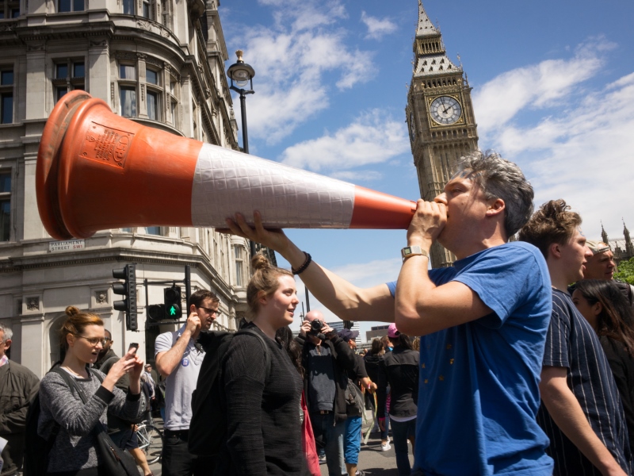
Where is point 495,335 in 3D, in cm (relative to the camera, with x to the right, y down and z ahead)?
(57, 31, 169)

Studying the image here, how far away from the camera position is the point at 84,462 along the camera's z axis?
2.99m

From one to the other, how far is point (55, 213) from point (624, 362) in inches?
114

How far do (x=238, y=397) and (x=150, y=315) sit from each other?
7.22m

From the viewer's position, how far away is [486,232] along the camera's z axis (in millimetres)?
1886

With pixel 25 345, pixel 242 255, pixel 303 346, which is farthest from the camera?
pixel 242 255

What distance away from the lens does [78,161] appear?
190 centimetres

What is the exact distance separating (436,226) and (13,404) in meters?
3.97

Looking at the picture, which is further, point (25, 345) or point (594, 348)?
point (25, 345)

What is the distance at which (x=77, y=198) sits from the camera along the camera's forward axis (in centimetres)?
194

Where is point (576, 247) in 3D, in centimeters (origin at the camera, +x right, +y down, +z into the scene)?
(140, 5, 287)

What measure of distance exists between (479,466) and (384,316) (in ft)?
2.65

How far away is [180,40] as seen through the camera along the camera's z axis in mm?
21516

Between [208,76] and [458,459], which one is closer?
[458,459]

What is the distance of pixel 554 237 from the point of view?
2875mm

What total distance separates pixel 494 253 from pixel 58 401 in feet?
8.21

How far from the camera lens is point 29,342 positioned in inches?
654

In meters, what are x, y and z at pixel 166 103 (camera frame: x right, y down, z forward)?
(-5.49, -4.88, 19.36)

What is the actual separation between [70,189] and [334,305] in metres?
1.10

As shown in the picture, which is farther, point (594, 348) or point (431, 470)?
point (594, 348)

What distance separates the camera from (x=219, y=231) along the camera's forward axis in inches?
83.6

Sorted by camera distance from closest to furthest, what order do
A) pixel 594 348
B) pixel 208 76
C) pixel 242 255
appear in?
1. pixel 594 348
2. pixel 208 76
3. pixel 242 255

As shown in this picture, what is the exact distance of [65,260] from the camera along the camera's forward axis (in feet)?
55.7
